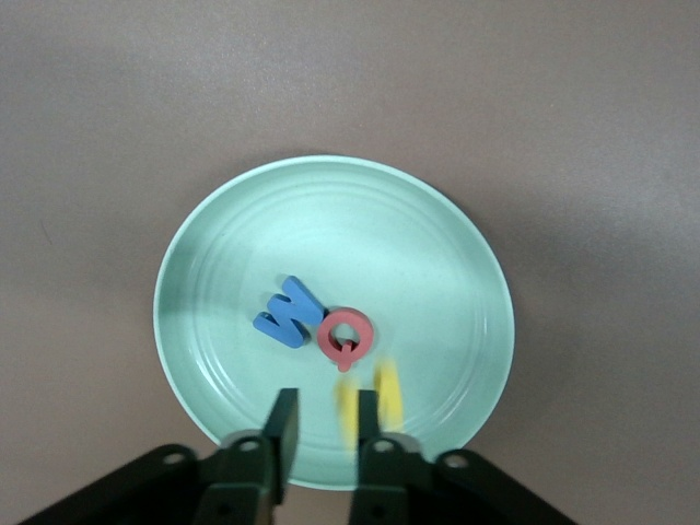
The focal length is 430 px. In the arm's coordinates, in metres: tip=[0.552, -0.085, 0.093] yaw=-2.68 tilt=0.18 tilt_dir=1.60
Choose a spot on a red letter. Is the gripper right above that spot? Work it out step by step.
Red letter: pixel (347, 338)
Where the gripper would land: (347, 331)
Offset right in the picture ≈ -0.001 m
Offset up in the picture ≈ -0.005 m
Picture right, in the arm's axes = (cos(yaw), sin(yaw)) = (cos(-2.68), sin(-2.68)) = (-0.895, -0.445)
Picture up, in the arm's axes = (-sin(yaw), cos(yaw)) = (0.445, -0.895)
Move = offset right · picture right + offset up · picture up = -0.001 · (-0.895, -0.445) + (-0.005) · (0.445, -0.895) = (-0.001, 0.005) m
New position = tip + move = (0.552, -0.085) + (-0.001, 0.005) = (0.551, -0.080) m
Length of the move = √((-0.001)² + 0.005²) = 0.005 m
Lined up (within 0.02 m)? 0.005 < 0.02, so yes
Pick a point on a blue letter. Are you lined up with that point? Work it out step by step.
Blue letter: pixel (288, 315)
Where the gripper would land: (347, 331)
Offset right in the picture ≈ -0.035 m
Offset up in the picture ≈ 0.012 m
Picture right, in the arm's axes = (cos(yaw), sin(yaw)) = (cos(-2.68), sin(-2.68)) = (-0.895, -0.445)
Picture up, in the arm's axes = (-sin(yaw), cos(yaw)) = (0.445, -0.895)
Move = offset right · picture right + offset up · picture up = -0.035 · (-0.895, -0.445) + 0.012 · (0.445, -0.895) = (0.037, 0.005) m
New position = tip + move = (0.552, -0.085) + (0.037, 0.005) = (0.589, -0.080) m
Length of the move = √(0.037² + 0.005²) = 0.037 m
Lined up (within 0.02 m)? 0.037 ≥ 0.02, so no
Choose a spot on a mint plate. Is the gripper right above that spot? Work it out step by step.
Mint plate: pixel (438, 253)
Where the gripper would land: (347, 331)
Offset right in the picture ≈ 0.051 m
Offset up in the picture ≈ 0.048 m
Picture right, in the arm's axes = (cos(yaw), sin(yaw)) = (cos(-2.68), sin(-2.68)) = (-0.895, -0.445)
Picture up, in the arm's axes = (-sin(yaw), cos(yaw)) = (0.445, -0.895)
Move = offset right · picture right + offset up · picture up = 0.051 · (-0.895, -0.445) + 0.048 · (0.445, -0.895) = (-0.024, -0.066) m
New position = tip + move = (0.552, -0.085) + (-0.024, -0.066) = (0.528, -0.151) m
Length of the move = √((-0.024)² + (-0.066)²) = 0.070 m
Lined up (within 0.02 m)? 0.070 ≥ 0.02, so no
